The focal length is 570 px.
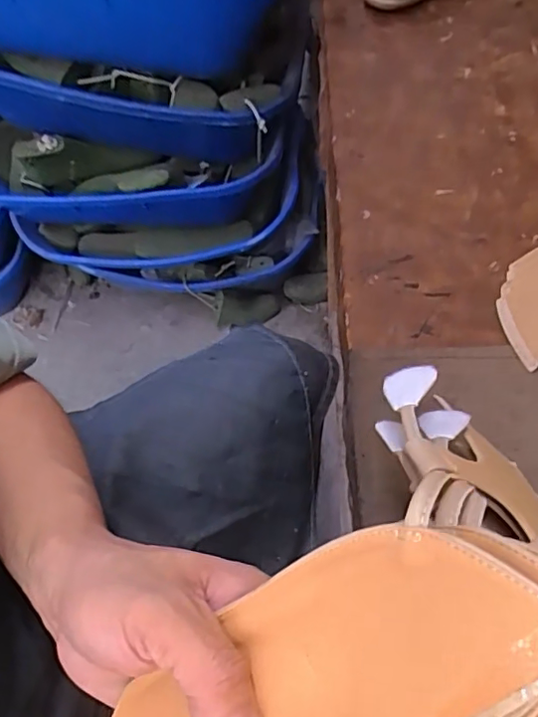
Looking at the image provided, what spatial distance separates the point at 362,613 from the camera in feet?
0.560

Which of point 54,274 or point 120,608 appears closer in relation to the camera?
point 120,608

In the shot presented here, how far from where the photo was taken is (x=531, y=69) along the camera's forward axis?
0.613 m

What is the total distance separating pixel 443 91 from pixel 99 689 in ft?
1.978

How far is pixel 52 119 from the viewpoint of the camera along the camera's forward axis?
104.3 centimetres

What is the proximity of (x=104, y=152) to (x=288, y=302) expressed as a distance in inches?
19.35

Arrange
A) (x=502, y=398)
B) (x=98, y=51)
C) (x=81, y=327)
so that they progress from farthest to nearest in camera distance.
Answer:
(x=81, y=327), (x=98, y=51), (x=502, y=398)

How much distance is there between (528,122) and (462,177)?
0.106 m

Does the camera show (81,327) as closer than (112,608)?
No

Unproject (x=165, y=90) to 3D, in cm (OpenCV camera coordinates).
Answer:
(-16.0, -41.2, 101.9)

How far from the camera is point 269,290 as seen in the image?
4.571ft

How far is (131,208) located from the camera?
3.663ft

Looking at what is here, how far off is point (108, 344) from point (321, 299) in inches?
20.32

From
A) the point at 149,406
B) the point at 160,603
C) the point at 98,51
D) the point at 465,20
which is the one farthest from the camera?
the point at 98,51

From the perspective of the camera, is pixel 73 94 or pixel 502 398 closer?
pixel 502 398

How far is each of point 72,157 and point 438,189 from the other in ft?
2.633

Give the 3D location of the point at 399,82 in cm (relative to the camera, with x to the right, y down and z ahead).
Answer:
(13.7, -27.3, 63.3)

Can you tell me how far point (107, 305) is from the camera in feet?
4.917

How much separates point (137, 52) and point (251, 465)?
2.190ft

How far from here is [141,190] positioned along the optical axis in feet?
3.436

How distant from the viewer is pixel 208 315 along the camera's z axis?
4.580 ft

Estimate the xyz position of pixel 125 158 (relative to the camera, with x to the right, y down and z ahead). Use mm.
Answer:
(-250, -340, 1122)

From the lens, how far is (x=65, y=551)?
0.757 ft
